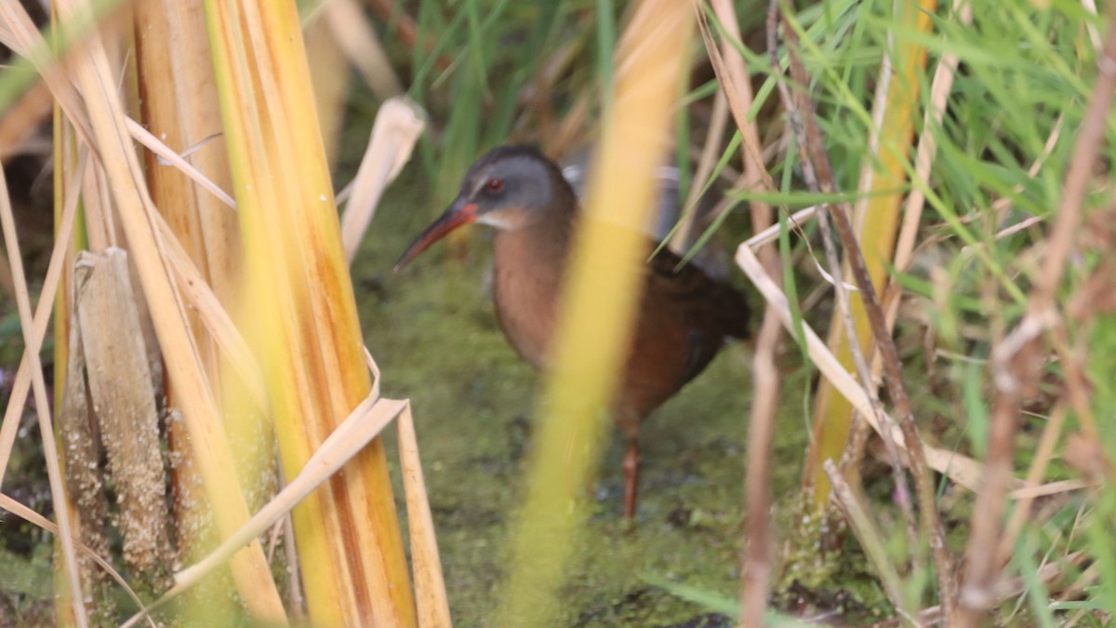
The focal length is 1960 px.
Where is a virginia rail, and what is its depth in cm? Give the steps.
Pixel: (539, 277)
Edges: (462, 183), (697, 374)
Size in pixels = √((697 - 462)² + (374 - 183)²) = 303 px
True size ≈ 12.9 cm
Depth = focal length · true size / size in pixels = 1960 · 12.9 / 303 = 83.4 cm
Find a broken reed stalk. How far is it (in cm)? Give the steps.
Pixel: (123, 409)
Edges: (96, 255), (156, 590)
Size in pixels = √((156 - 96)² + (590 - 255)²) = 340 px
True size ≈ 11.8 cm
Depth = focal length · true size / size in pixels = 1960 · 11.8 / 340 = 68.0 cm
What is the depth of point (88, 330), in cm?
67.2
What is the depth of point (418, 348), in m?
0.926
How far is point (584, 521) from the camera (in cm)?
81.2
